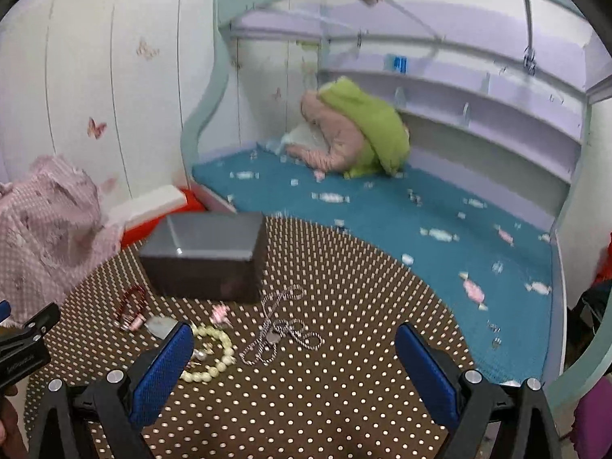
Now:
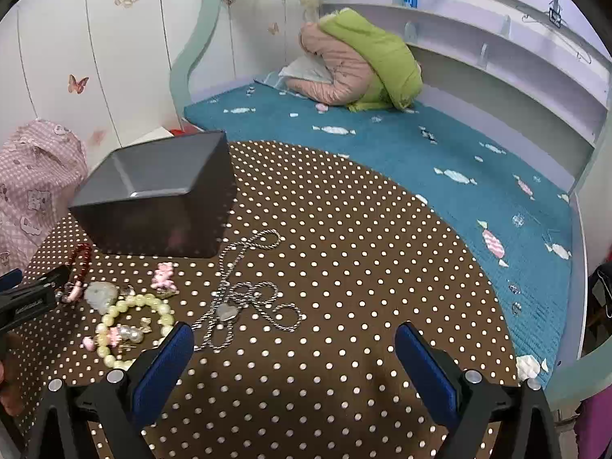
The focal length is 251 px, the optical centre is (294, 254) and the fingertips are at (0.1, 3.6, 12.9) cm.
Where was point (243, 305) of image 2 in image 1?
[282, 334]
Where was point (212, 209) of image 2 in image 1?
[256, 270]
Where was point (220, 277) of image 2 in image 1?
[263, 317]
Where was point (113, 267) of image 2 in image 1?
[170, 306]
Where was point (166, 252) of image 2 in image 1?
[219, 298]
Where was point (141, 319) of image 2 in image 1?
[202, 344]
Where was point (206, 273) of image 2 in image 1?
[252, 313]
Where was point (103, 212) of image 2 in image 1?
[170, 264]
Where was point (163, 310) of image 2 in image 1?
[223, 338]
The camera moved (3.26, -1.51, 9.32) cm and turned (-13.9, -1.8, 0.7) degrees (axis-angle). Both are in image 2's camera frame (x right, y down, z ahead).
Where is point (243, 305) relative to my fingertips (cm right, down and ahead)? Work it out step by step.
Match in image 1: (282, 334)
Lens distortion: small
Corrected for the turn = (282, 334) rotated by (13.9, 1.8, -0.7) degrees = (291, 271)
Shift in x = 291 − 243 = 48 px
Pixels from centre = 291 − 294 = -3 px
Depth = (focal length × move right − pixels from centre × move ahead) / shift = (251 × 3.26 − (-3) × 9.32) / 48 = (818.26 − (-27.96)) / 48 = 846.22 / 48 = 17.6 cm
Right of the camera ≈ -3.7 cm
Down from the camera ≈ 3.7 cm
Offset = (right, down, depth) − fingertips = (-3.7, 3.7, 17.6) − (0.1, 3.6, 12.9) = (-3.8, 0.1, 4.7) cm
If I closed now, would that point be between the fingertips? no
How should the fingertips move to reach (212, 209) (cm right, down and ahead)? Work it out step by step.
Match in image 1: (256, 270)
Lens distortion: too large to triangulate
Depth by eye ≈ 18.7 cm
Right of the camera ≈ -6.4 cm
Down from the camera ≈ -3.5 cm
Offset = (right, down, depth) − fingertips = (-6.4, -3.5, 18.7) − (0.1, 3.6, 12.9) = (-6.5, -7.1, 5.8) cm
If I closed now, would that point be between the fingertips? no
